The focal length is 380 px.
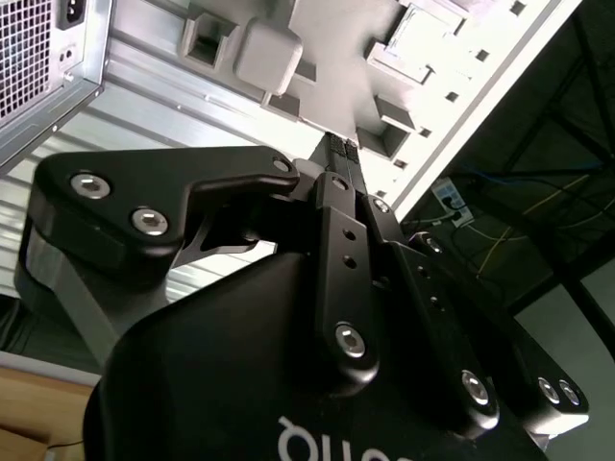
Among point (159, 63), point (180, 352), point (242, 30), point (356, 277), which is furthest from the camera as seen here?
point (159, 63)

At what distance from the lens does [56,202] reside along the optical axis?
0.228 feet

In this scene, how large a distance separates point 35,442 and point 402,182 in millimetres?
1344

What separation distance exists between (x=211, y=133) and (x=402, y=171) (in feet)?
0.644

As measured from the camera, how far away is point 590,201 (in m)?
1.415

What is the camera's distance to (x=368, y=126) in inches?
14.16

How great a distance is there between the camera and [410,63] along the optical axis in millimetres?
312

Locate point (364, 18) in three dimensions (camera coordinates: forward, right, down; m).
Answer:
(0.299, 0.047, -0.167)

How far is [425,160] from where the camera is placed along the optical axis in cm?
38.8

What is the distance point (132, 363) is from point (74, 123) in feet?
1.267

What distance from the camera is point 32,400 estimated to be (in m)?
0.994

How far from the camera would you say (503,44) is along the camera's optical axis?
1.038 feet

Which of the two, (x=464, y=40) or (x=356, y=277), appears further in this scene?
(x=464, y=40)

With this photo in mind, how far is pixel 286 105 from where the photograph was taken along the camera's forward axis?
0.322 m

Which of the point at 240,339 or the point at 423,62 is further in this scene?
the point at 423,62

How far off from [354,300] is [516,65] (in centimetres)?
33.9

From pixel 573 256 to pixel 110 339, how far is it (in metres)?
1.929

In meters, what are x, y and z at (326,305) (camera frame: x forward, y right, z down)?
(0.074, 0.004, 0.015)

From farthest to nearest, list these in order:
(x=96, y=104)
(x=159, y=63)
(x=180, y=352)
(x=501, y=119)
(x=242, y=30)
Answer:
(x=501, y=119)
(x=96, y=104)
(x=159, y=63)
(x=242, y=30)
(x=180, y=352)

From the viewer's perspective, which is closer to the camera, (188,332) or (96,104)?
(188,332)

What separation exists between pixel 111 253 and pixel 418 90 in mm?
324

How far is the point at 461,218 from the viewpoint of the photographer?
1475 mm

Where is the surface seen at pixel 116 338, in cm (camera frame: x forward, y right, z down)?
(6.7, -3.3, 1.9)
